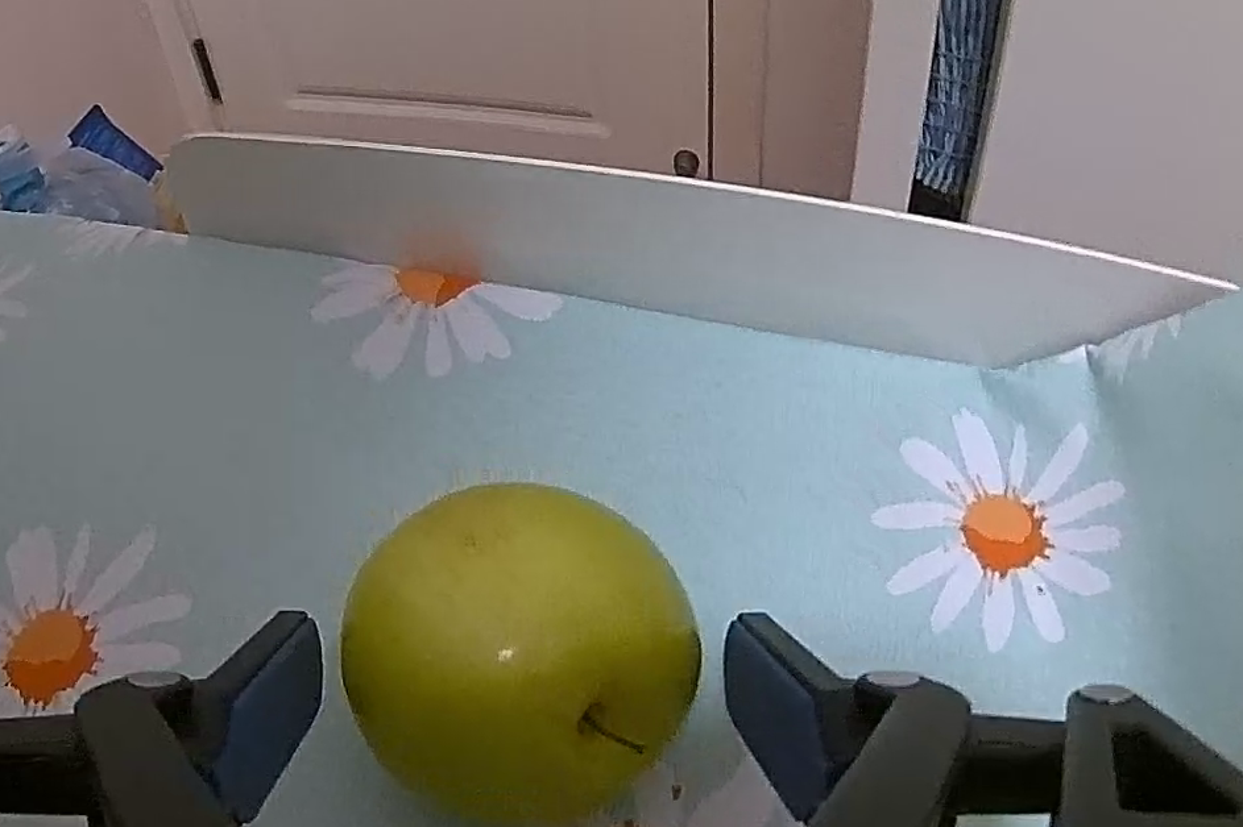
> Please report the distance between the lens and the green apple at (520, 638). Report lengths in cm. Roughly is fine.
Maybe 12 cm.
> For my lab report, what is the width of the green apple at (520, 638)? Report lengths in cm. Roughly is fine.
Around 5 cm across.
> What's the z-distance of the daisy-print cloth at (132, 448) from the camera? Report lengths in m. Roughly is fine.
It's 0.22 m away.
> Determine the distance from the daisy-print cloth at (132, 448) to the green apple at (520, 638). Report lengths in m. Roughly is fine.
It's about 0.14 m.
